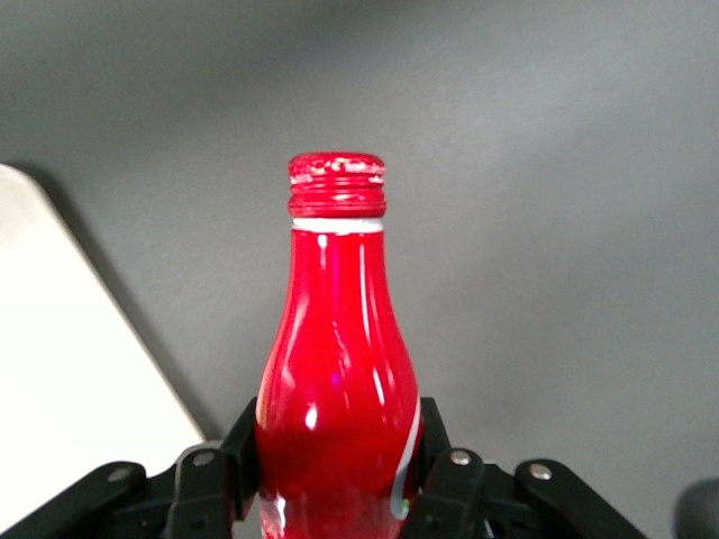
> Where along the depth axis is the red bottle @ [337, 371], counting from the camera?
About 11.3 centimeters
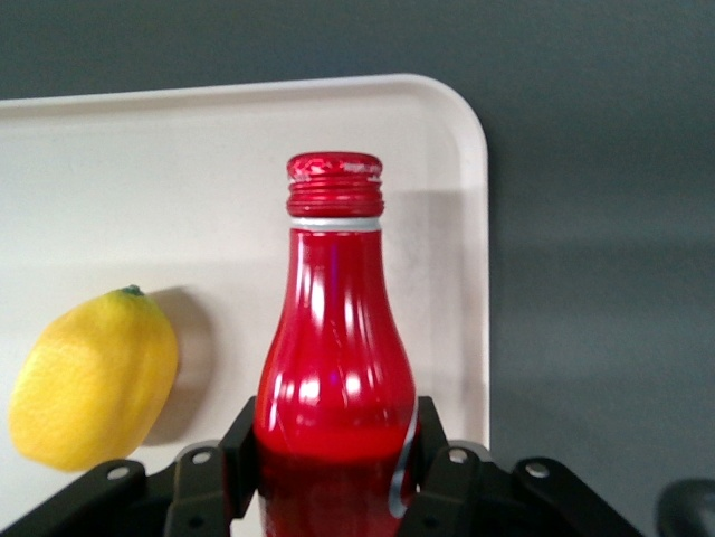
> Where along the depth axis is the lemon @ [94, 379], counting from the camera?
About 15.7 centimeters
